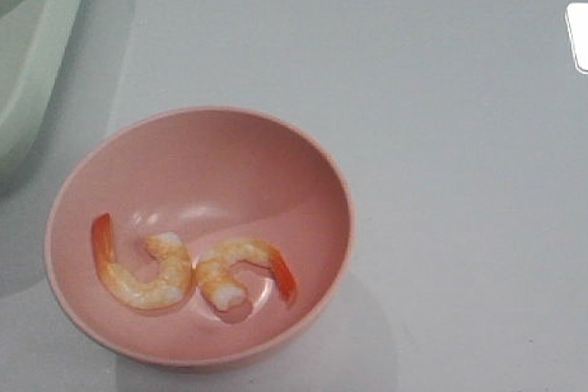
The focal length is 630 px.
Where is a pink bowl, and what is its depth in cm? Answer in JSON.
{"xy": [208, 175], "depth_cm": 32.6}
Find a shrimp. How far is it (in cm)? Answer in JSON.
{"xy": [159, 293], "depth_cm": 30.8}
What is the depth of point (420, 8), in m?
0.434
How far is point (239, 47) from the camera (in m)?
0.413
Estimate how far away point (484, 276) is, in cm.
33.4
